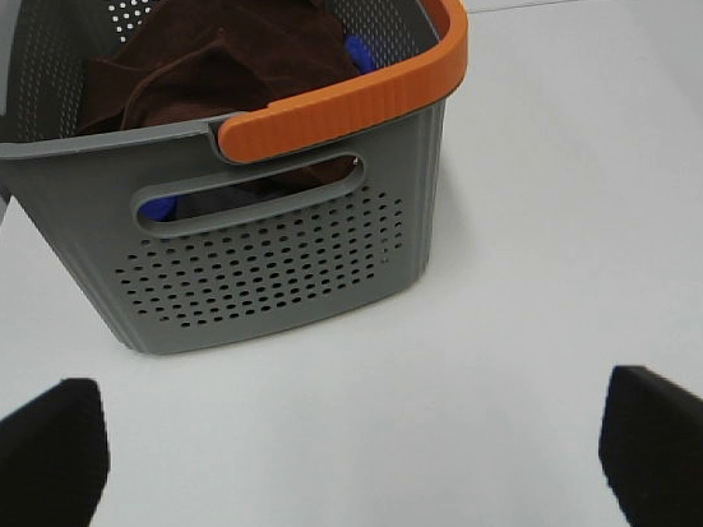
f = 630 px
To line up with the gripper, the dark brown towel at (221,58) must be moved to the right in this image.
With respect to the fingertips, the grey perforated basket at (264,259) shows up on the left side of the frame.
The way the grey perforated basket at (264,259) must go, vertically in the frame, to land at the dark brown towel at (221,58) is up.
